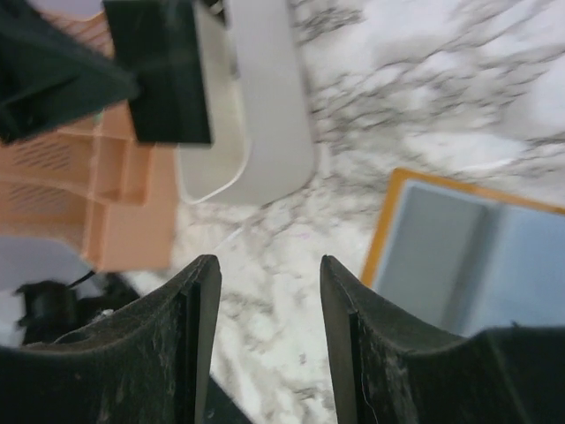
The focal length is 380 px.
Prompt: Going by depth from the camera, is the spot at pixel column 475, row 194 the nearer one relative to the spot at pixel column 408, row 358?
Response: no

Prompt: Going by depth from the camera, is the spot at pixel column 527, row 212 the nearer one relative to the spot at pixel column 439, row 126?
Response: yes

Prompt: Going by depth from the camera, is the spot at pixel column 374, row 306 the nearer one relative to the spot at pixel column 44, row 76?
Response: yes

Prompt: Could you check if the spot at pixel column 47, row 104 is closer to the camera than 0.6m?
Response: yes

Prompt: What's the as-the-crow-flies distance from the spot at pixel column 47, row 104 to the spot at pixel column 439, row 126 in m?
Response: 0.248m

